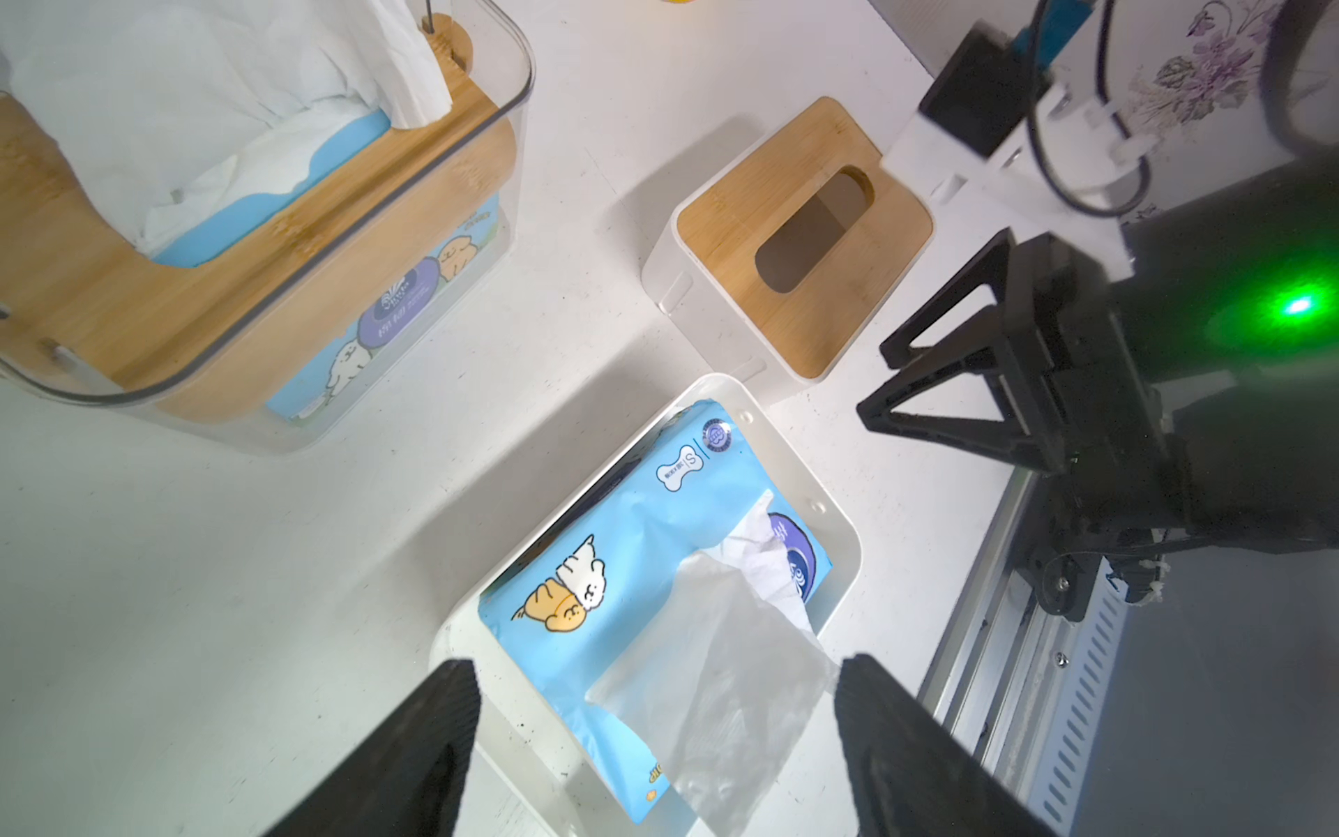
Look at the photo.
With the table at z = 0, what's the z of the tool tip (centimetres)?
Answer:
approximately 16.3cm
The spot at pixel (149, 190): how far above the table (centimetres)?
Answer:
approximately 8.0cm
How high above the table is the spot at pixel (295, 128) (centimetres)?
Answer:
approximately 6.8cm
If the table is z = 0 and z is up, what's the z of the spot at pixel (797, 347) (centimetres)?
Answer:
approximately 5.5cm
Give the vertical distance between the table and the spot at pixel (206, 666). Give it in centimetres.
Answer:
approximately 0.0cm
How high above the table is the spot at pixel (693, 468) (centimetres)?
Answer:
approximately 6.8cm
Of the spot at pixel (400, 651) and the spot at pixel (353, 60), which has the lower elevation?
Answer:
the spot at pixel (400, 651)
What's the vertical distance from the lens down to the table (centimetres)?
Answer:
approximately 26.2cm
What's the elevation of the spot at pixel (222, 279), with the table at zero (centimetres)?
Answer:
approximately 7.3cm
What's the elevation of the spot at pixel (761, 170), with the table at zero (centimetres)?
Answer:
approximately 5.7cm
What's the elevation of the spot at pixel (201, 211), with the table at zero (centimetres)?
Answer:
approximately 6.9cm
